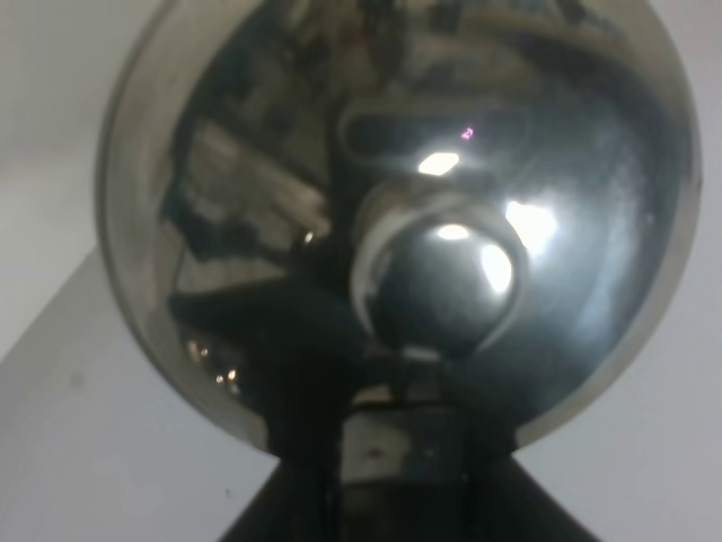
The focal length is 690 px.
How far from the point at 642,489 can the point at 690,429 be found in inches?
1.34

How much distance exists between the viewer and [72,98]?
0.214 meters

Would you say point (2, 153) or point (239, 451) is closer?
point (2, 153)

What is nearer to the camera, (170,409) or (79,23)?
(79,23)

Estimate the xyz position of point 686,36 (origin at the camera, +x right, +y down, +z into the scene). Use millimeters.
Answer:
(133, -97, 287)

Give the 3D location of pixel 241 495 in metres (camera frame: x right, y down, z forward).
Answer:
(-0.061, 0.111, 0.346)

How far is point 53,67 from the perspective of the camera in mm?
195

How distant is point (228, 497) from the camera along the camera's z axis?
13.68 inches

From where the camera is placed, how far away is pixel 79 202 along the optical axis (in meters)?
0.270

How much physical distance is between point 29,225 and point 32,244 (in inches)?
0.65

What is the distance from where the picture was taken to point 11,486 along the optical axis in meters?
0.374

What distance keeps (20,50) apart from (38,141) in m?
0.042

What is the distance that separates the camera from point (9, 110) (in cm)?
19.4

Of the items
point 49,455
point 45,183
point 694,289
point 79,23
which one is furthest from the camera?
point 49,455

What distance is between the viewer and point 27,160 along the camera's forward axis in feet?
0.719

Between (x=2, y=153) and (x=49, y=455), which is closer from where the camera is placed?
(x=2, y=153)

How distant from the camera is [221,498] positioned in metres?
0.348

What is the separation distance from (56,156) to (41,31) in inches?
2.34

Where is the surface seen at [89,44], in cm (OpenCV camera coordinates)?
(-7.9, -6.6, 20.1)

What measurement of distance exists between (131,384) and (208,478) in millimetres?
62

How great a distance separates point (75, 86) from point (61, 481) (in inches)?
9.46

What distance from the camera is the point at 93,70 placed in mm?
212

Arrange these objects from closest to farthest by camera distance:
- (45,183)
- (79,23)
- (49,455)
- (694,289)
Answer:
(79,23), (45,183), (694,289), (49,455)
